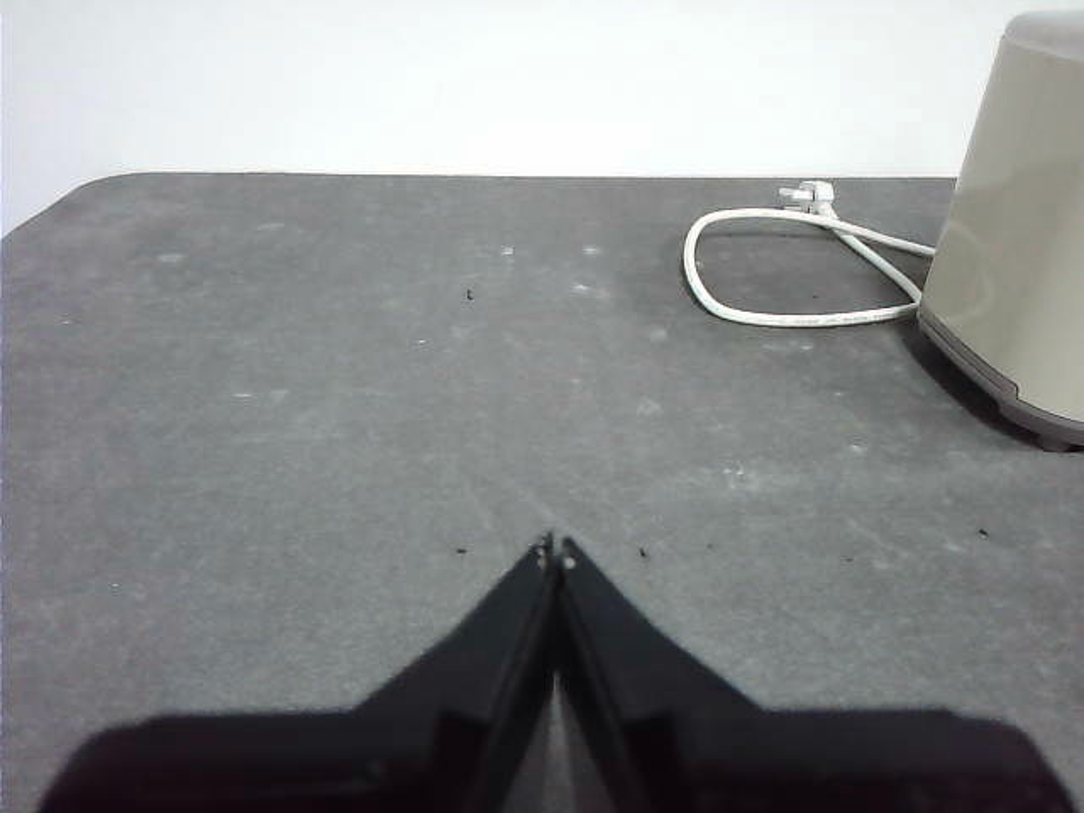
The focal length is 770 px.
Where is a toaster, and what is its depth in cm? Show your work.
Position in the image: (1025, 222)
Opposite edges: (1001, 43), (1001, 410)
Size in pixels = 410 - 43 = 367 px
Actual size: about 18.1 cm
Depth = focal length * actual size / size in pixels = 770 * 18.1 / 367 = 38.0 cm
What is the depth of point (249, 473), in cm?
34.5
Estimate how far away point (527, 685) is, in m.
0.10
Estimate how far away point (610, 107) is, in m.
0.73
